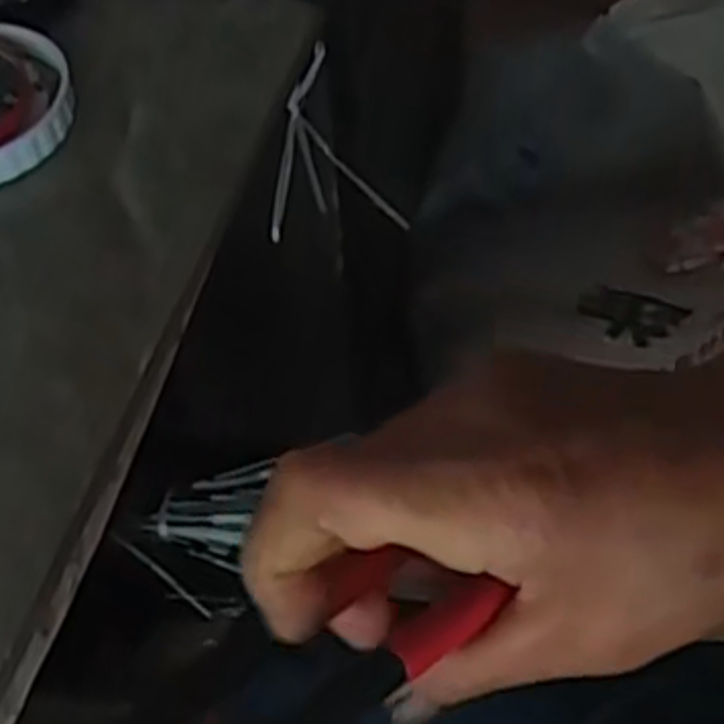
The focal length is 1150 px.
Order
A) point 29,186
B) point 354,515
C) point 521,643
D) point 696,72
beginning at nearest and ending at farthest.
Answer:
point 354,515
point 521,643
point 29,186
point 696,72

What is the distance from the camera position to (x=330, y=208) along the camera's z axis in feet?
2.965

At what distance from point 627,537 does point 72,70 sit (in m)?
0.353

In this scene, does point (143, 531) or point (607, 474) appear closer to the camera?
point (607, 474)

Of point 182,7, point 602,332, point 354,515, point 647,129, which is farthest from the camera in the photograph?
point 602,332

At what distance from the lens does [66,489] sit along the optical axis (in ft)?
1.219

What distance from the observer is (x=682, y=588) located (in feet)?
0.810

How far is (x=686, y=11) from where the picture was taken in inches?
31.28

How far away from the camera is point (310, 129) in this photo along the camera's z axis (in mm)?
831

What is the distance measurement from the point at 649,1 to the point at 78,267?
51.5 cm

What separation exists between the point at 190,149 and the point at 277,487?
261 millimetres

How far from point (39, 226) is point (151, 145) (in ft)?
0.194

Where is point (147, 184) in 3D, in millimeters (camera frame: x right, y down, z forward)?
(-85, -71, 459)

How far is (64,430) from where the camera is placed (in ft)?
1.273

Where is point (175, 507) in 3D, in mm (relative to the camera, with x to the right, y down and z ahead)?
(-200, 156, 1224)

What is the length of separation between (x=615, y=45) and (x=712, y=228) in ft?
0.512

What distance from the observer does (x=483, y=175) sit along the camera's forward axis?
3.471 ft

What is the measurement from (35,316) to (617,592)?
0.256m

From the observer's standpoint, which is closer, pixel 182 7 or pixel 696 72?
pixel 182 7

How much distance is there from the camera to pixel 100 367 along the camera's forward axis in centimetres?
40.5

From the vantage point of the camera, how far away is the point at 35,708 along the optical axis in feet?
3.473

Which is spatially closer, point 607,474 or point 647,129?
point 607,474

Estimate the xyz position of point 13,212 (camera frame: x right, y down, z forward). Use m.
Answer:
(-0.137, -0.058, 0.450)
